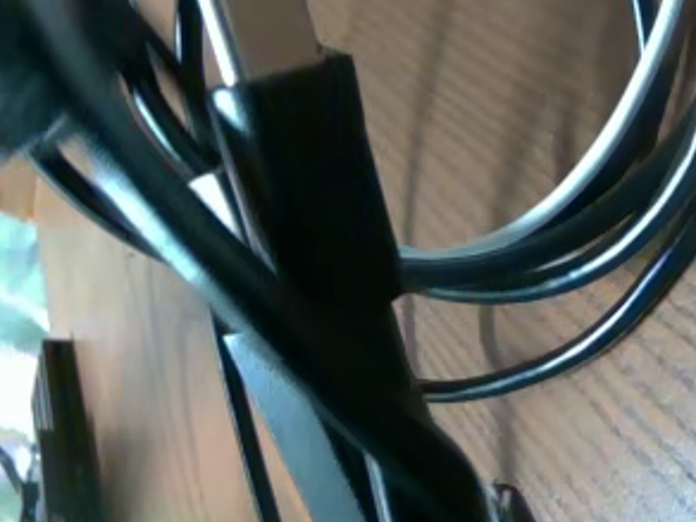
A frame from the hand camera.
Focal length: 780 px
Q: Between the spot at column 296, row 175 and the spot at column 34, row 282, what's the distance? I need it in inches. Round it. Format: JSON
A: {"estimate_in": 38}
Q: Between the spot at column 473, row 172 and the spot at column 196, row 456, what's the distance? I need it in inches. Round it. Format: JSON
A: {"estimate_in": 8}
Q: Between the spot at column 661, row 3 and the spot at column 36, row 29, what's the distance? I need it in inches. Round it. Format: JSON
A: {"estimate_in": 4}
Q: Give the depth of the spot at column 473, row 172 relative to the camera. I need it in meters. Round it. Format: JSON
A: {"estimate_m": 0.16}
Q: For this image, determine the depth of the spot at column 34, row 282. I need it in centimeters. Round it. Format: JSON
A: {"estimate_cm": 96}
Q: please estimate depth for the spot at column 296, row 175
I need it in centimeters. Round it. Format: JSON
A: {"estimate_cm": 8}
